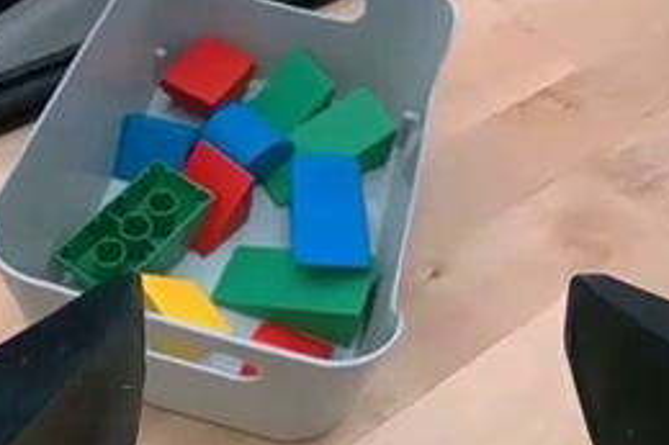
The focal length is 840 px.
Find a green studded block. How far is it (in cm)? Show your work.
Position in the image: (142, 227)
Edge pixels: (110, 204), (169, 269)
Size in pixels = sqrt((169 - 110)**2 + (269 - 204)**2) = 88 px
True size ~ 3.8 cm
Distance = focal length * true size / size in pixels = 840 * 3.8 / 88 = 36.3 cm
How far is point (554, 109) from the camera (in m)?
0.441
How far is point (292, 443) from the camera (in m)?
0.316
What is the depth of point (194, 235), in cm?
36.0
